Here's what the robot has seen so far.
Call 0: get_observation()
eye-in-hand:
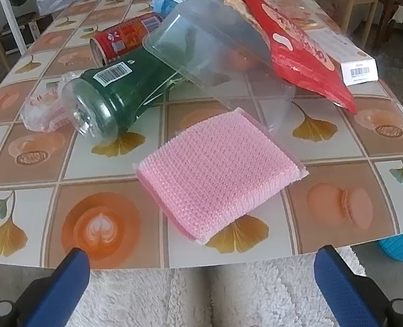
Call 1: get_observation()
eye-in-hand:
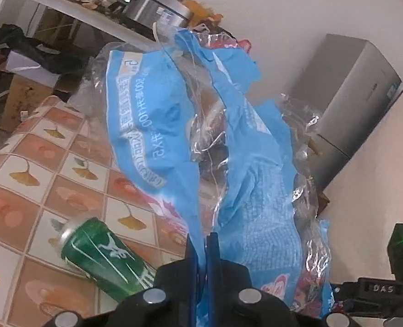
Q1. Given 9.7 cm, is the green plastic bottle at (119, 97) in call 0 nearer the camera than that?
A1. no

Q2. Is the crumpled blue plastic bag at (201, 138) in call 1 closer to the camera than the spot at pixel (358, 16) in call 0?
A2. yes

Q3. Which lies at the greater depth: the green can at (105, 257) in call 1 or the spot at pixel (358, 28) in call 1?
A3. the spot at pixel (358, 28) in call 1

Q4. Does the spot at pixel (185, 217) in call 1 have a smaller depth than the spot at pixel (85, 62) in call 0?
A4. yes

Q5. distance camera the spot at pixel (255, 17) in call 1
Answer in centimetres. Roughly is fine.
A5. 219 cm

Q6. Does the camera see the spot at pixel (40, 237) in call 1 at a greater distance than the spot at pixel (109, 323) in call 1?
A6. yes

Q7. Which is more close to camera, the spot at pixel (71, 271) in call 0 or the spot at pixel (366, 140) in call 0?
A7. the spot at pixel (71, 271) in call 0

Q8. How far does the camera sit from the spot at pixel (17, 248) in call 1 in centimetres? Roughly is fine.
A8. 28 cm

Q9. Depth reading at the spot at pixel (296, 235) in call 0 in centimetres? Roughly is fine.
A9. 20 cm

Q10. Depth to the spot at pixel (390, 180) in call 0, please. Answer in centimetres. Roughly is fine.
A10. 23 cm

